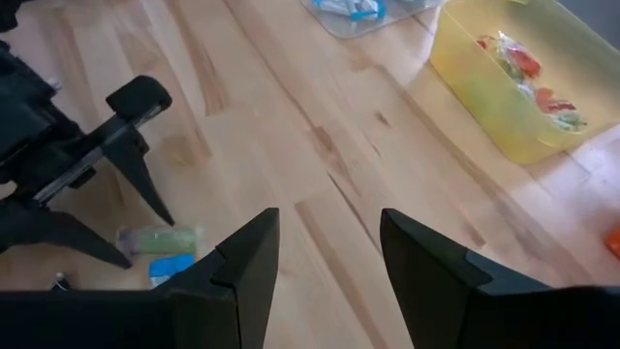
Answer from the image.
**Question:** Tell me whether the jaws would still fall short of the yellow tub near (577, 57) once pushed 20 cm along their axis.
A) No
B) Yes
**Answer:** B

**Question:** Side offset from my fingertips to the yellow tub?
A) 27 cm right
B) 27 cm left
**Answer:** A

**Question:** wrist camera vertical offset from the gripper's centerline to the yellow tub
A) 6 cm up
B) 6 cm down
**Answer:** A

